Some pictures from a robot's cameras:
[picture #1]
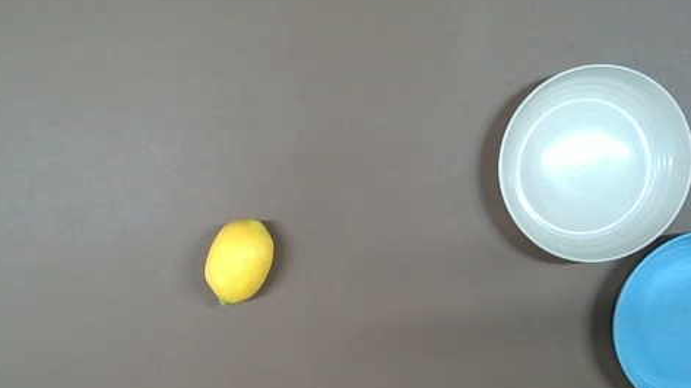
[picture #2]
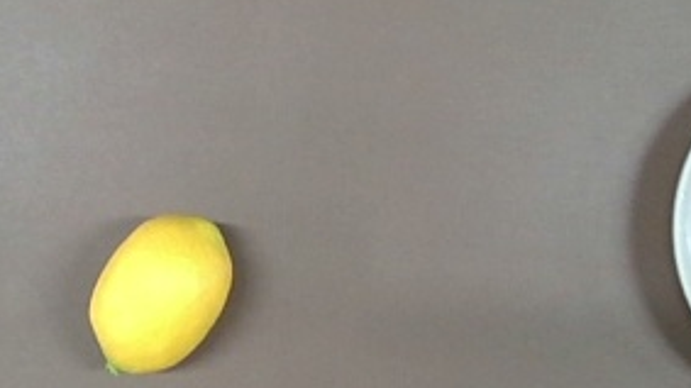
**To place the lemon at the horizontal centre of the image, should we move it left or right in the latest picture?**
right

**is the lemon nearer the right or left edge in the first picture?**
left

